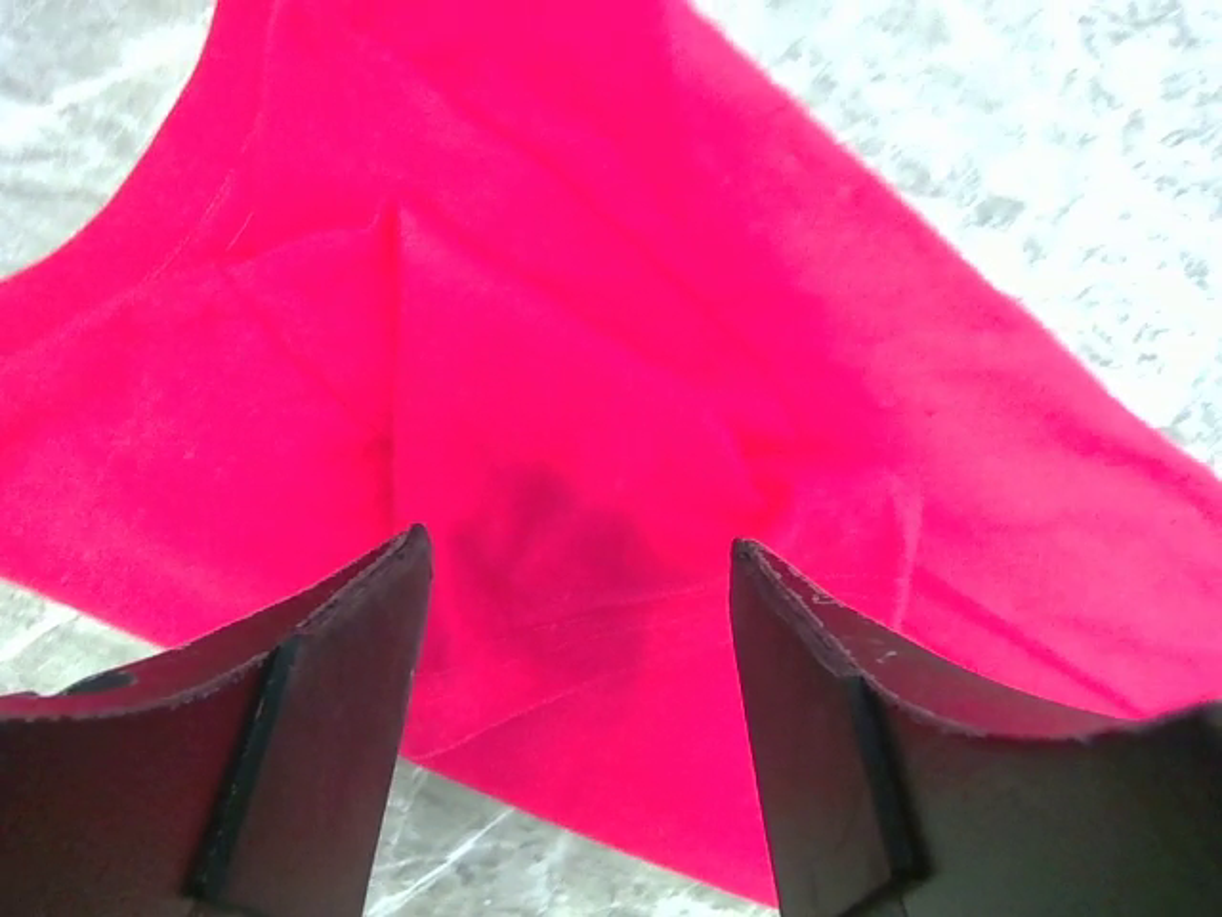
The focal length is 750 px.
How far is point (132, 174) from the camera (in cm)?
18.4
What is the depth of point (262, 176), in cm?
19.0
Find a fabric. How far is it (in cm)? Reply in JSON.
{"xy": [516, 277], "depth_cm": 21.2}
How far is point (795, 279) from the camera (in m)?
0.235
